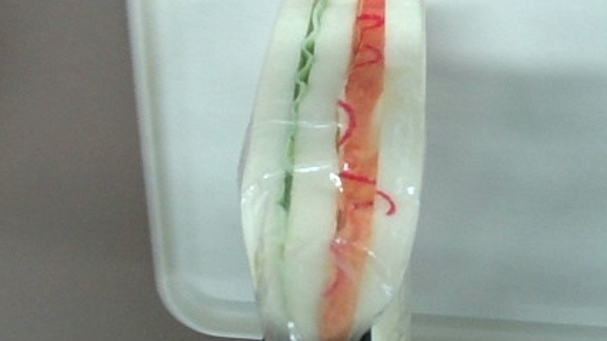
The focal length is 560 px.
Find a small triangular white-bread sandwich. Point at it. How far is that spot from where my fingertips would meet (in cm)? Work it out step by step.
Where the fingertips would meet: pixel (325, 328), depth ≈ 16.3 cm
Small triangular white-bread sandwich: pixel (336, 143), depth ≈ 14.0 cm
Forward = object depth − fingertip depth = 14.0 − 16.3 = -2.3 cm
Right of the fingertips ≈ 0.4 cm
Down from the fingertips ≈ -5.4 cm
Distance = √(forward² + right² + down²) = √((-2.3)² + 0.4² + (-5.4)²) = 5.9 cm
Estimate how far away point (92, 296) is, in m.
0.338
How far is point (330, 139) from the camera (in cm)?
14.1
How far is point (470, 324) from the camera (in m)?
0.320
